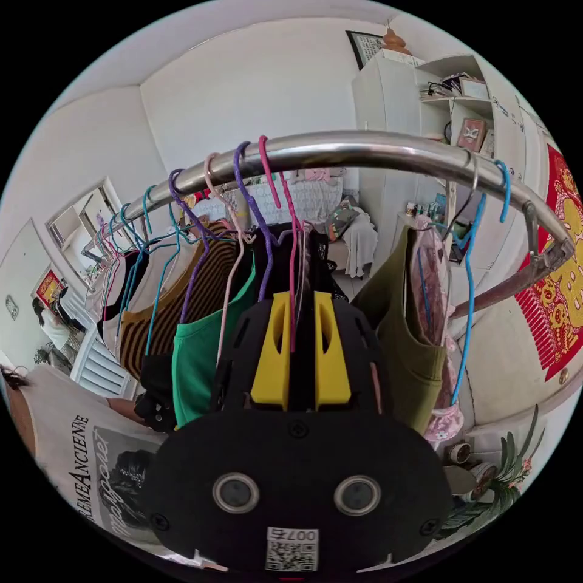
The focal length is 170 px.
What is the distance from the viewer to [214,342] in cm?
18.2

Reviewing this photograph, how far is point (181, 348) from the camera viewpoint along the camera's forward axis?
14.1 centimetres

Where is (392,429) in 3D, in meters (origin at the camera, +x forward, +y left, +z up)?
(0.041, -0.033, -0.043)

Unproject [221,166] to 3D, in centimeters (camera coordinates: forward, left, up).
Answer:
(9.9, 5.4, 10.1)

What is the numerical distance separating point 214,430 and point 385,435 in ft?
0.184

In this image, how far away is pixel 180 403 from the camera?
12.9cm

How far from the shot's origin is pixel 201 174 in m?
0.106

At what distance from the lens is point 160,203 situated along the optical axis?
0.132 metres

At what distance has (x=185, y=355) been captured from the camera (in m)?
0.146

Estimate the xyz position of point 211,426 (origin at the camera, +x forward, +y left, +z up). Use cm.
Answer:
(4.4, 2.7, -4.2)

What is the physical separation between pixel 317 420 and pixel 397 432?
0.028 m

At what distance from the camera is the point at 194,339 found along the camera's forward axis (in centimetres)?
15.5

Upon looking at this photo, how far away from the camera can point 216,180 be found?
10.8 centimetres

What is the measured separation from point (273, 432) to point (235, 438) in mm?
12

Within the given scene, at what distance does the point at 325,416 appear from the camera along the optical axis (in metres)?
0.048
